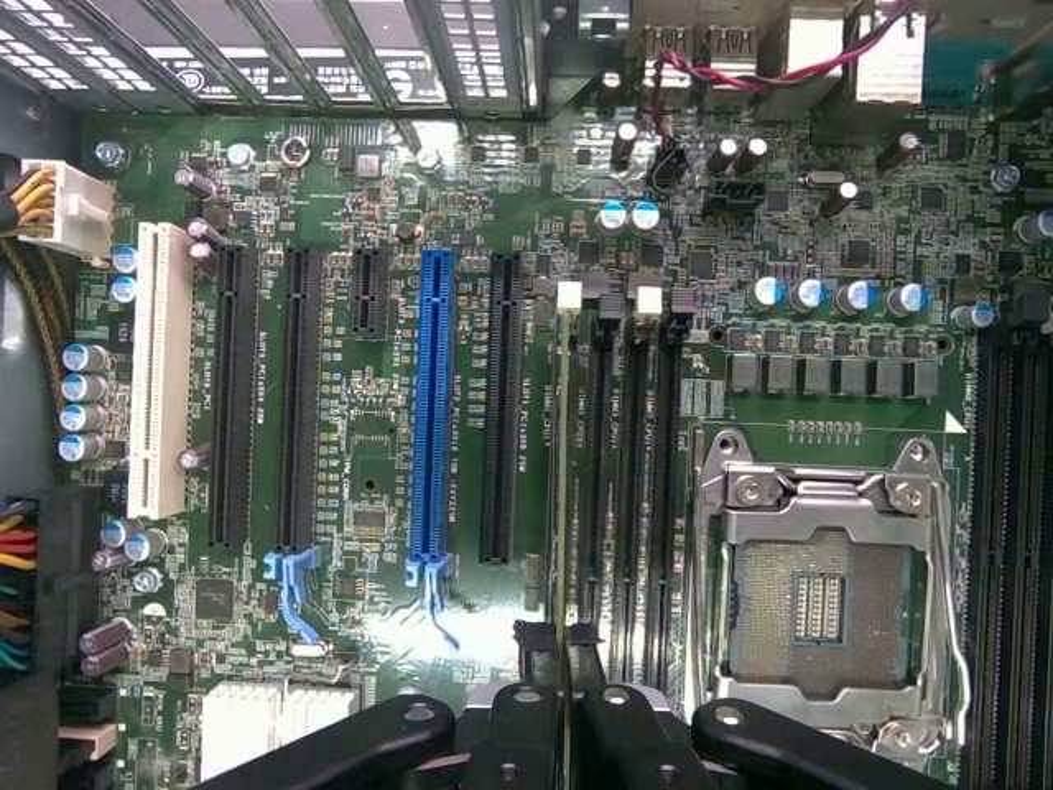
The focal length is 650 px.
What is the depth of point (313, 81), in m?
0.180
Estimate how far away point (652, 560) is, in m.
0.192
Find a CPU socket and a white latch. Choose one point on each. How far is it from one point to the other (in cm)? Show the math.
CPU socket: pixel (816, 609), depth ≈ 19.0 cm
White latch: pixel (568, 295), depth ≈ 17.7 cm
Difference across the image ≈ 11.7 cm
Depth difference = 19.0 − 17.7 = 1.3 cm
Distance = √(difference across the image² + depth difference²) = √(11.7² + 1.3²) = 11.8 cm
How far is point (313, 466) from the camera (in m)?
0.197
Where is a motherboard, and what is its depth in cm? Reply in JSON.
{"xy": [380, 492], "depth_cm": 19.7}
